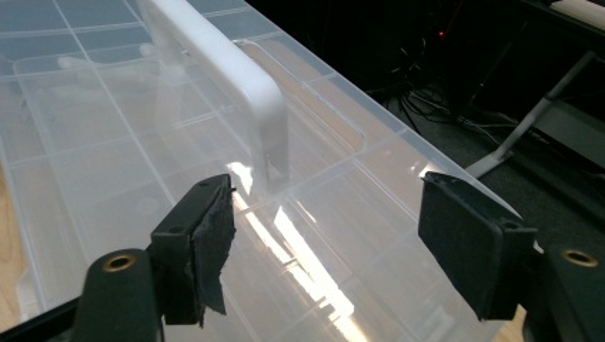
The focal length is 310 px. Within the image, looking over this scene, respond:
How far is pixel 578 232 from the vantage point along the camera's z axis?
131.0 cm

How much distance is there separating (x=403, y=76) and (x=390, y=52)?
0.821 feet

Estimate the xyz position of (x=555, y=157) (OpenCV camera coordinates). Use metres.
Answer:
(1.362, -0.072, 1.651)

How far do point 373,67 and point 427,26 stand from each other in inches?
14.34

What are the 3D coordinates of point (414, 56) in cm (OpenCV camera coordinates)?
(61.4, -62.5, 168.4)

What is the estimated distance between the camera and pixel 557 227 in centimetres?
131.3

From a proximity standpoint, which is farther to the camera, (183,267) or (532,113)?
(532,113)

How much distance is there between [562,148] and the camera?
1.600 m

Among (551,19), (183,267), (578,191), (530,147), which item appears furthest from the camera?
(530,147)

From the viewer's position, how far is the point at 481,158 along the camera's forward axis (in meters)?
1.543

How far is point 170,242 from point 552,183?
1911 mm

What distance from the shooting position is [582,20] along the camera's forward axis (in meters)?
0.781

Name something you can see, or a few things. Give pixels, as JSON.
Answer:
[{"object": "white handle", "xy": [227, 67]}]

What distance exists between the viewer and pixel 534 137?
67.19 inches

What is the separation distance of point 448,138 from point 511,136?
10.84 inches

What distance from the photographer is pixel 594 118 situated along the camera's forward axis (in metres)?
1.238

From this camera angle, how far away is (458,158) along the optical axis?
1.513m
